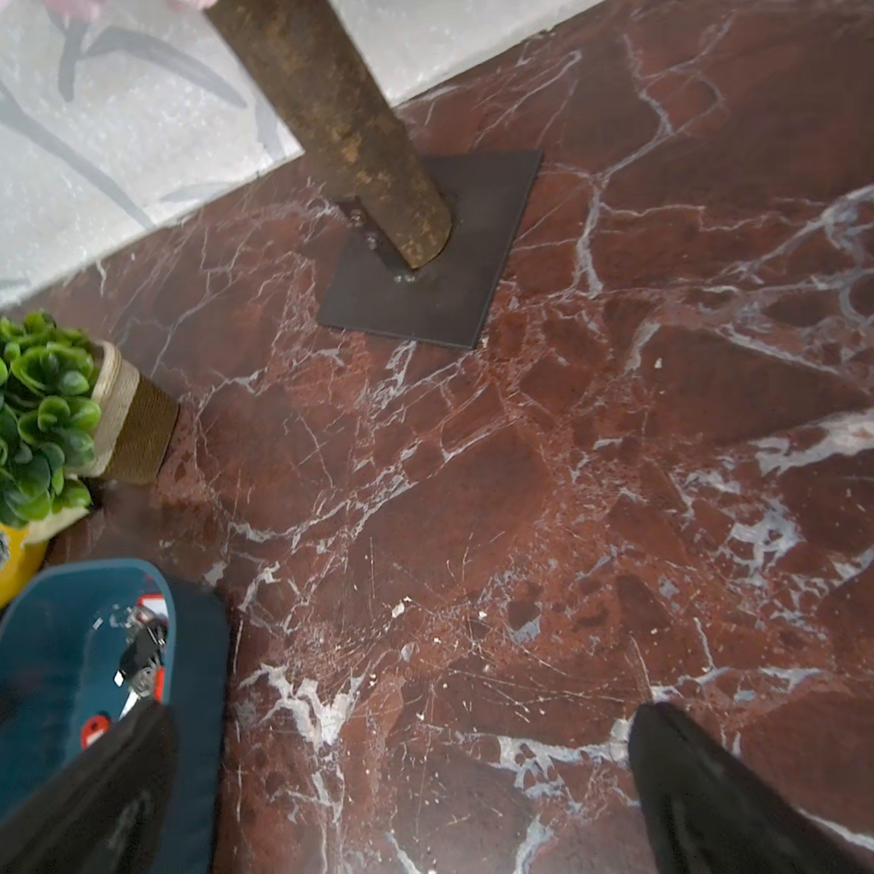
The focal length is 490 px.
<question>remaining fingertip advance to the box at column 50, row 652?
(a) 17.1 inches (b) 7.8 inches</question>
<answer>b</answer>
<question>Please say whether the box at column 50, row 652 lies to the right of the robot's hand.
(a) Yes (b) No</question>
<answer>b</answer>
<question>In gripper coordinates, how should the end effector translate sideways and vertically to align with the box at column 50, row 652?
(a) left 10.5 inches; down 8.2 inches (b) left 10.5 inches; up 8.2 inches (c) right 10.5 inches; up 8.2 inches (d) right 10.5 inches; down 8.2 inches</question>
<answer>a</answer>
